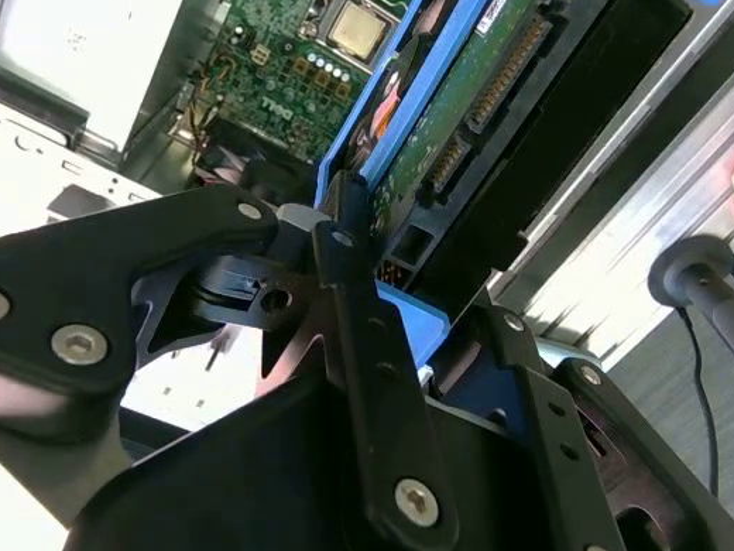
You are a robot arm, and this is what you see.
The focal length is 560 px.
- What's the distance between point <318, 533> and point <249, 271>?
a. 5 centimeters
b. 8 centimeters
c. 11 centimeters
- a
- Compare the depth of point <710, 214> and point <712, 377>; which is closer to the camera?
a. point <710, 214>
b. point <712, 377>
- a
- Of point <249, 271> and point <153, 3>, is the latter farther from the camera?
a. No
b. Yes
- b
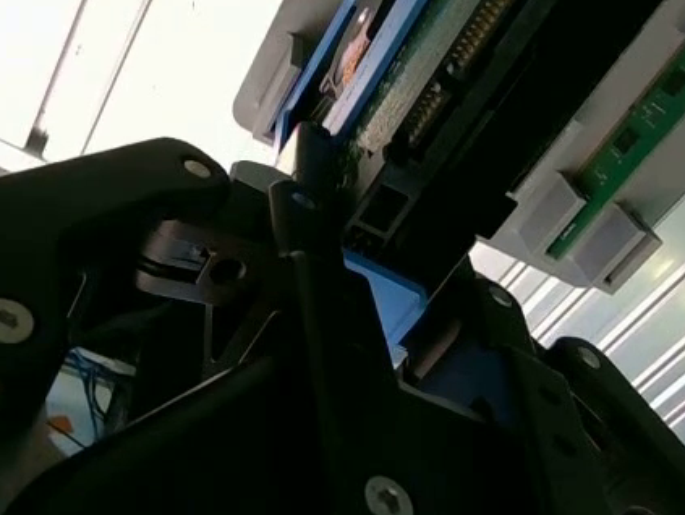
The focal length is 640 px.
- What's the distance between point <517, 28> and point <86, 120>?
a. 23 centimeters
b. 41 centimeters
- a
- Compare the depth of point <256, 13> and point <436, 433>; which is closer to the camera?
a. point <256, 13>
b. point <436, 433>
- b
- Of point <517, 28> and point <86, 120>, is the latter farther from the camera?
a. Yes
b. No
- a
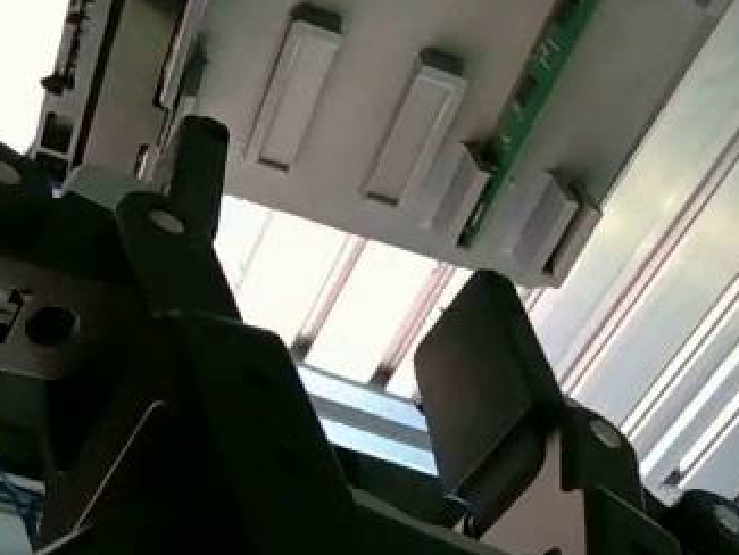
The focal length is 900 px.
- What's the distance between point <242, 431> and point <633, 32>?
a. 29 centimeters
b. 4 centimeters
c. 14 centimeters
d. 7 centimeters
- a
- Compare the depth of point <133, 310> and point <242, 431>; which is closer to the camera?
a. point <242, 431>
b. point <133, 310>
- a
- Of point <633, 32> and point <615, 465>, is the latter farther from the camera?
a. No
b. Yes
- a
